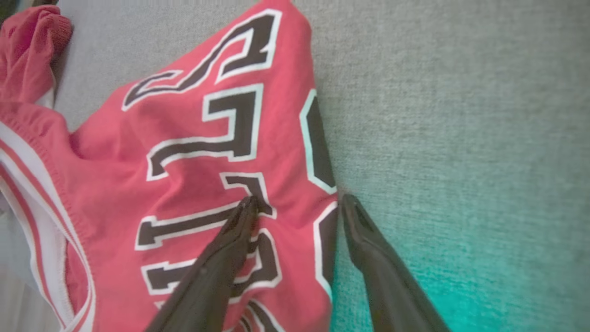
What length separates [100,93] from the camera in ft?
0.61

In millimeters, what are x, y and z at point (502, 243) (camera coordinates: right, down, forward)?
(68, 20, 72)

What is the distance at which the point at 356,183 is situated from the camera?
0.09 meters

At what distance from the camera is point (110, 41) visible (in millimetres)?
196

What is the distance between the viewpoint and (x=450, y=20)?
8.4cm

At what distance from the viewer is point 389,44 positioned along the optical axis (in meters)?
0.09

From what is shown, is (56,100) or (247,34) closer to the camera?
(247,34)

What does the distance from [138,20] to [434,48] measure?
0.22 metres

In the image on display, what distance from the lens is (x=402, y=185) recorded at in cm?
8.6

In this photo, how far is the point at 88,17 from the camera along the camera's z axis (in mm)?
235

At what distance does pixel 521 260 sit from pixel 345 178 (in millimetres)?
63

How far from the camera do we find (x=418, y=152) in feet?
0.28

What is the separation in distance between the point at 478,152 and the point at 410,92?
33 mm

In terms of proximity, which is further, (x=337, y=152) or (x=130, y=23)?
(x=130, y=23)

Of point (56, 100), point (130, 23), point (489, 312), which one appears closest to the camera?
point (489, 312)

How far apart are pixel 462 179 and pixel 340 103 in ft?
0.18

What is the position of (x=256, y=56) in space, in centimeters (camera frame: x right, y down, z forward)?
(-1.5, -4.8, 8.5)

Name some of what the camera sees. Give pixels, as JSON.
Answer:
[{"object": "folded jersey", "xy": [184, 138]}]
